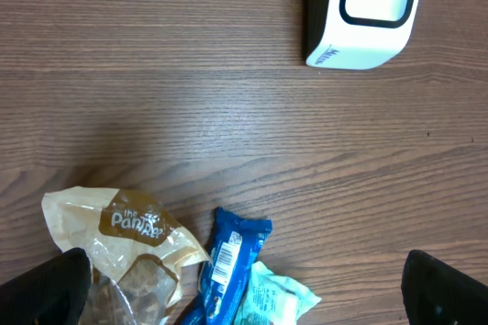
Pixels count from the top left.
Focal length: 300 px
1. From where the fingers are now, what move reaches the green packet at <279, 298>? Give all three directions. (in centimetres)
right: 3.5 cm, then down: 17.1 cm, then forward: 12.6 cm
